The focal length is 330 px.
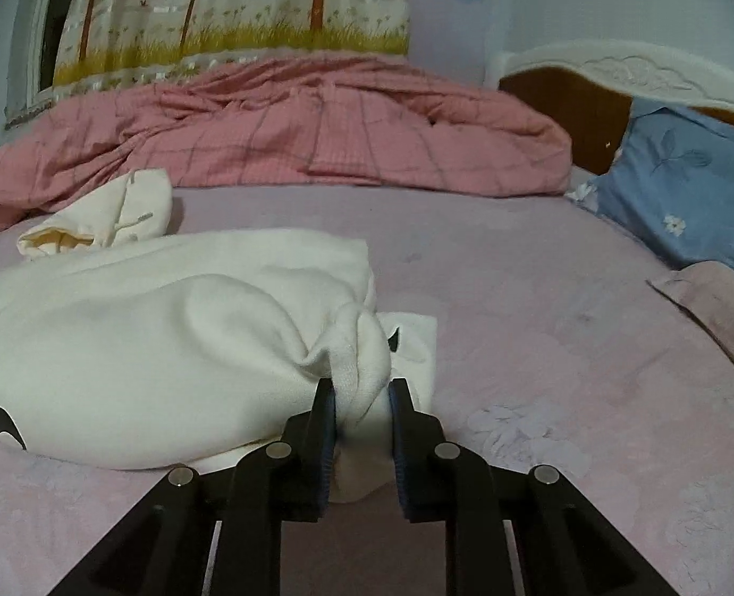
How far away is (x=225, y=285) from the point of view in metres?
0.145

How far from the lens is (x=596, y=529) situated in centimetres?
4.2

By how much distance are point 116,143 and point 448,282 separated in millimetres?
687

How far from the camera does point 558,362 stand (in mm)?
198

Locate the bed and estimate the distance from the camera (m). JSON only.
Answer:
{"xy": [549, 371], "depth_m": 0.190}

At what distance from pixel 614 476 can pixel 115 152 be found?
0.823 metres

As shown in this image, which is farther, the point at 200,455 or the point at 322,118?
the point at 322,118

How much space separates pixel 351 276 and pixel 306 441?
4.22 inches

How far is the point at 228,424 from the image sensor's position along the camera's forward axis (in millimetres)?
111

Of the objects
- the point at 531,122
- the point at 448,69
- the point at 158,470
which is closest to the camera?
the point at 158,470

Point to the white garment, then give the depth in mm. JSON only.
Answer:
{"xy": [125, 344], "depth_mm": 117}

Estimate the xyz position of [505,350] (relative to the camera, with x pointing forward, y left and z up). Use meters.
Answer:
(0.207, -0.095, -0.035)

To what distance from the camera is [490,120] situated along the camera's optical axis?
0.608 m

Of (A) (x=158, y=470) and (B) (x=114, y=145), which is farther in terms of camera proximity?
(B) (x=114, y=145)

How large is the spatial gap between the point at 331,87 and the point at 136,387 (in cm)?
57.2

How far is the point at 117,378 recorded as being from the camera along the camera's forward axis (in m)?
0.105

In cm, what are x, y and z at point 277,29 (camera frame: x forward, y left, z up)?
(76.7, 28.6, 87.8)

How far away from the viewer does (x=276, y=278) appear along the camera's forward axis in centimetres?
16.2

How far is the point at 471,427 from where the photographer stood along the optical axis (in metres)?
0.153
